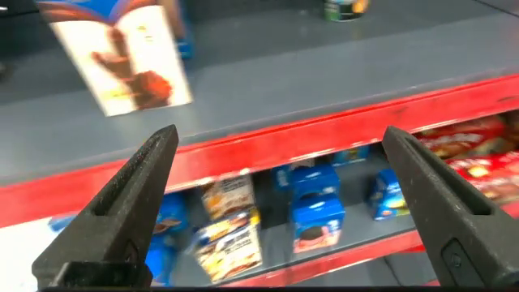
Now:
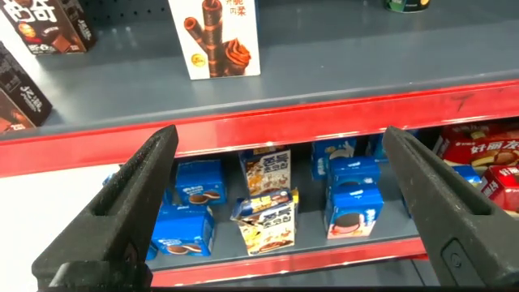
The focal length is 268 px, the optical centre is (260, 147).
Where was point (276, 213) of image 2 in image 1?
[234, 239]
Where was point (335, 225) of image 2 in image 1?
[301, 239]
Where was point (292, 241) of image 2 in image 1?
[259, 261]
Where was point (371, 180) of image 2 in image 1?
[332, 189]
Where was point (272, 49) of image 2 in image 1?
[205, 70]
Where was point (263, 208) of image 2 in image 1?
[220, 236]
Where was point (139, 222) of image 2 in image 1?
on the gripper
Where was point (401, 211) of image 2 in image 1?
[365, 214]
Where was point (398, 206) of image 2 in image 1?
[361, 210]
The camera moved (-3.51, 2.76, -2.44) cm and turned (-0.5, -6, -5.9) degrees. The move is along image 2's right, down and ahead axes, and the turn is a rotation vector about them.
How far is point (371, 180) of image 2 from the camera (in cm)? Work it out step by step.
Same point in image 1: (332, 189)
Lens distortion: small
Corrected for the turn = (332, 189) rotated by (0.5, 6, 5.9) degrees = (358, 197)
Shift in y = 197 - 180 = 17 px
Pixels from centre = 197 - 147 = 50 px
Depth = (focal length * move down - pixels from centre * move ahead) / shift = (268 * 2.76 - 50 * (-2.44)) / 17 = (739.68 - (-122)) / 17 = 861.68 / 17 = 50.7 cm
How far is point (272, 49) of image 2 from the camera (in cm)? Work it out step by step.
Same point in image 1: (205, 70)
Lens distortion: small
Corrected for the turn = (205, 70) rotated by (0.5, 6, 5.9) degrees = (242, 65)
Shift in x = 242 - 272 = -30 px
Pixels from centre = 242 - 260 = -18 px
Depth = (focal length * move right - pixels from centre * move ahead) / shift = (268 * (-3.51) - (-18) * (-2.44)) / (-30) = (-940.68 - 43.92) / (-30) = -984.6 / (-30) = 32.8 cm
